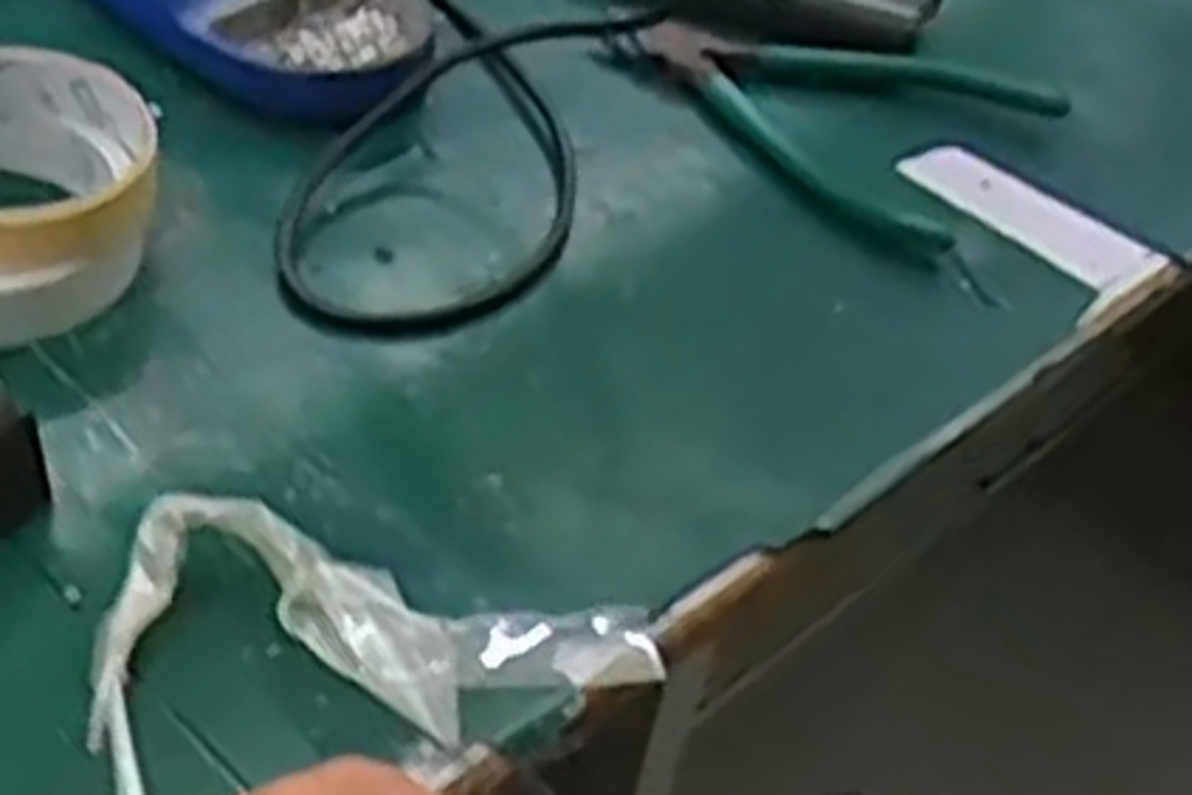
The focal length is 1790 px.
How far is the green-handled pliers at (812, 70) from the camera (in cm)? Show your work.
Edges: (610, 46), (1068, 111)
Actual span parallel to the image plane ≈ 15.7 cm
Span in pixels = √((1068 - 610)² + (111 - 46)²) = 463 px
Depth = focal length · actual span / span in pixels = 1790 · 15.7 / 463 = 60.7 cm
